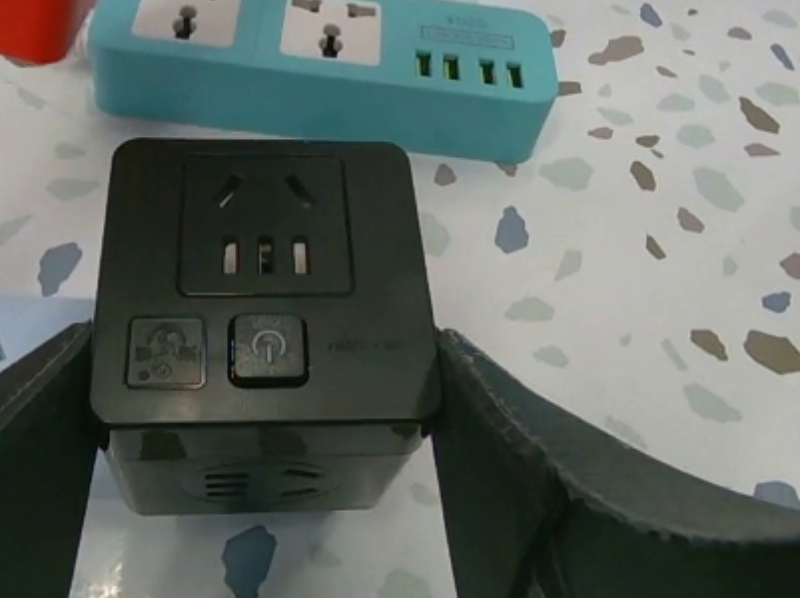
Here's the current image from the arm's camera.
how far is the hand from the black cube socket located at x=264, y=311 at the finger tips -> 17 mm
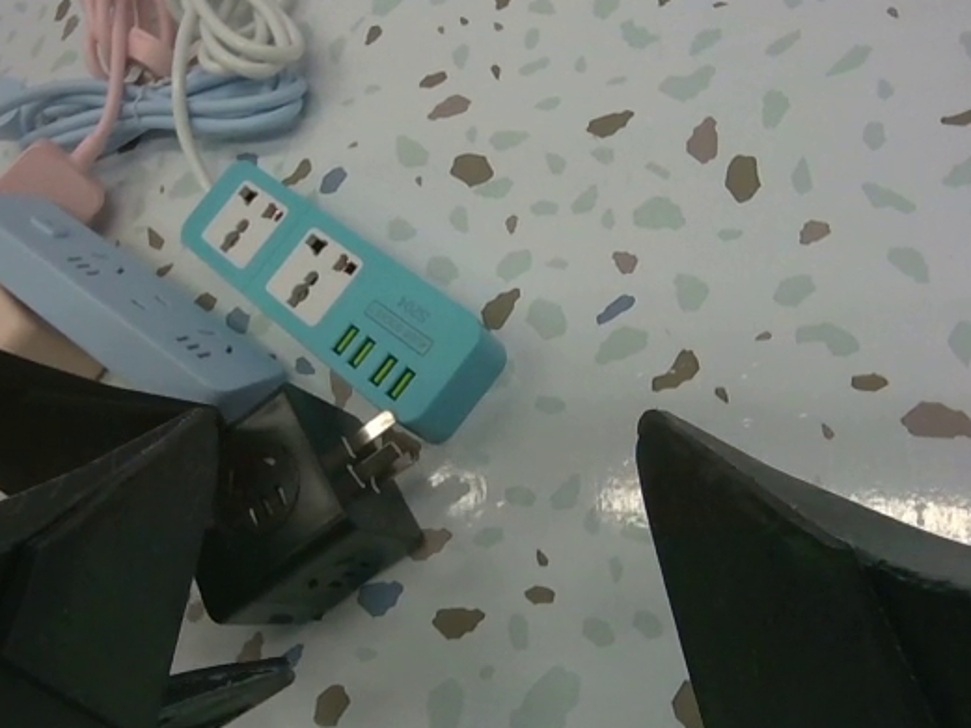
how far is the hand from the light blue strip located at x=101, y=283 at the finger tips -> 214 mm
